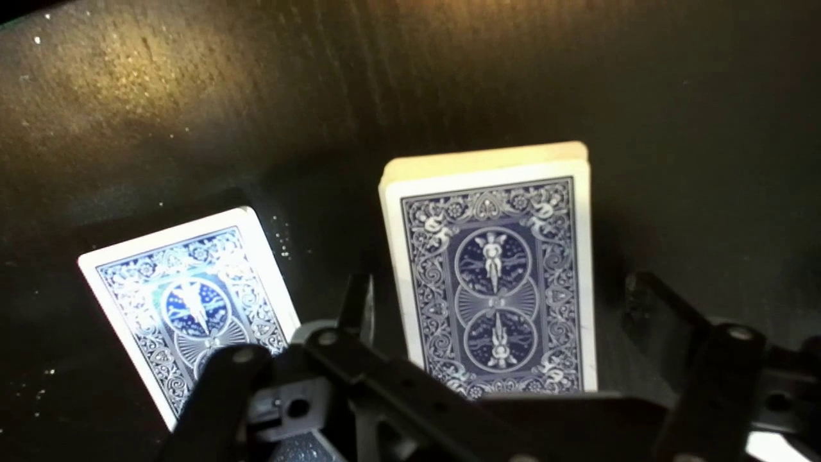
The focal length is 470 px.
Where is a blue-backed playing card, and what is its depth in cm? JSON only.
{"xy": [485, 209], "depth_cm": 14.8}
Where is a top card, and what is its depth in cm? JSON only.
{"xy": [186, 283], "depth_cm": 16.8}
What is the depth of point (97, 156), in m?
0.158
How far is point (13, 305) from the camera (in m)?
0.174
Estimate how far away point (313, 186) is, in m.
0.159
